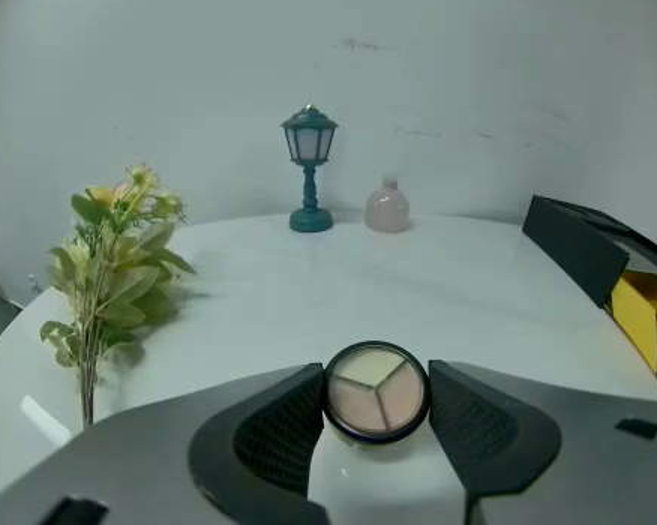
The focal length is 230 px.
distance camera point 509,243 319 mm.
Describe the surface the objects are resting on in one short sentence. The objects are on a smooth, glossy white tabletop.
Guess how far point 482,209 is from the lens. 420 mm.
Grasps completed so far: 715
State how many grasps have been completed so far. 715 grasps
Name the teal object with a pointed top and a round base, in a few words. A small decorative lantern
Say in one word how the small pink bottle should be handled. Gently
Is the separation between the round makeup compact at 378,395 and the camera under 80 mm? No.
